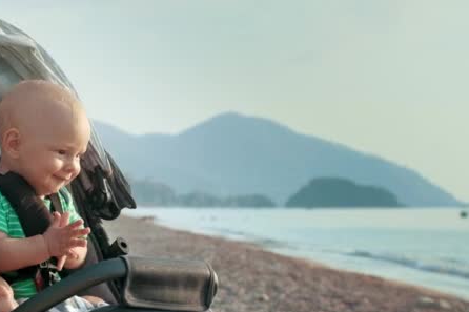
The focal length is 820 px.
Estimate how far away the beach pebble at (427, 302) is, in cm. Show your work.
Endpoints: (417, 300), (439, 303)
True size ~ 32.8 cm
Size in the image = sqrt((439 - 417)**2 + (303 - 300)**2) = 22 px
Distance from the camera = focal length * true size / size in the image = 820 * 32.8 / 22 = 1222.5 cm
